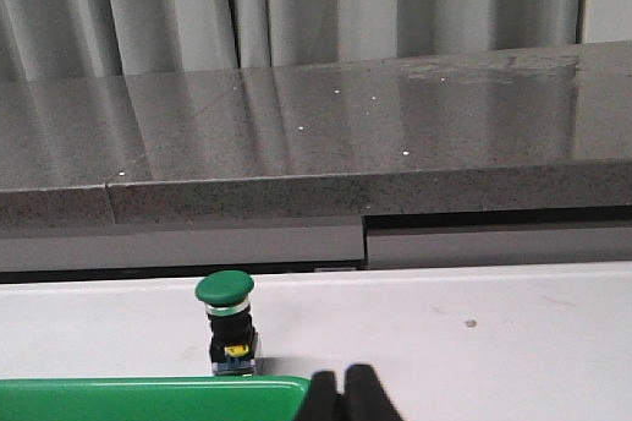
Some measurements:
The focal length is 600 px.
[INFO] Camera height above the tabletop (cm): 26.5
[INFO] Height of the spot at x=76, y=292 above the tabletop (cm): 0.0
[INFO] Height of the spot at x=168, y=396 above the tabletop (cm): 2.2
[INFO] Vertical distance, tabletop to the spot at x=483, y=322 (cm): 0.0
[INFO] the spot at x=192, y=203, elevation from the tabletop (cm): 7.8
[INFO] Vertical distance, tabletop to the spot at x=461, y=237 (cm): 2.7
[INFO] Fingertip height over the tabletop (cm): 18.5
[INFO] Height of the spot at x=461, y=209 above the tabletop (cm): 6.1
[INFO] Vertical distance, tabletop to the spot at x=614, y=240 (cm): 1.9
